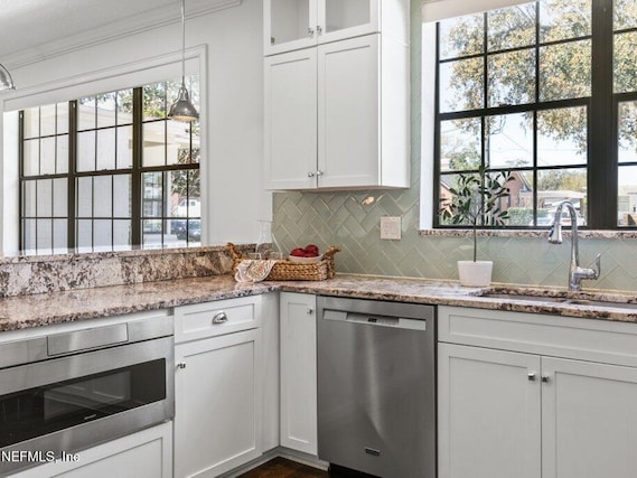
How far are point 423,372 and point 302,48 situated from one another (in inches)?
68.9

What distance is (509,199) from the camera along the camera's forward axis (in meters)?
2.95

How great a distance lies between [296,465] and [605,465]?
1.42 metres

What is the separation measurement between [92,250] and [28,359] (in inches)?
42.6

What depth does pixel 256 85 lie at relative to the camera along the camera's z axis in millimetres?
3688

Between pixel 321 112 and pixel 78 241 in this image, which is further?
pixel 78 241

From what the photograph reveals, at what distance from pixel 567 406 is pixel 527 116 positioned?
1.44 meters

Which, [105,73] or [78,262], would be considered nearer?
[78,262]

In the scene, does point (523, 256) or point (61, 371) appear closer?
point (61, 371)

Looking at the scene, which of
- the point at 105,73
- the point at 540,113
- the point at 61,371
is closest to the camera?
the point at 61,371

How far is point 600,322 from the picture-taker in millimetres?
2018

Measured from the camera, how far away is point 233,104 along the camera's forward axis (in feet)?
12.5

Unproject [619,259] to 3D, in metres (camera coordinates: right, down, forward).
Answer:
(1.28, 0.09, 2.54)

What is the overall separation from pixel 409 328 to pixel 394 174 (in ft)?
2.86

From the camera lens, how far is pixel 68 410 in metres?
1.94

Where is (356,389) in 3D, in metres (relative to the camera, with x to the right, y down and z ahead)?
(0.17, 0.66, 2.60)

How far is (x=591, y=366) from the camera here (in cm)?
204

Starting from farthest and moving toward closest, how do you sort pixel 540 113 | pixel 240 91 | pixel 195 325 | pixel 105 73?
pixel 105 73, pixel 240 91, pixel 540 113, pixel 195 325

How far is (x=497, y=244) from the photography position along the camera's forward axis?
9.37 ft

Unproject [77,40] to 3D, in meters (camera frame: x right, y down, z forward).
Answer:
(-2.02, -1.67, 4.95)

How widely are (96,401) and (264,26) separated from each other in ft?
7.11

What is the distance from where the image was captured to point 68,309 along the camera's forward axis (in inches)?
79.5

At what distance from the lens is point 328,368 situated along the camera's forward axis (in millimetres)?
2684
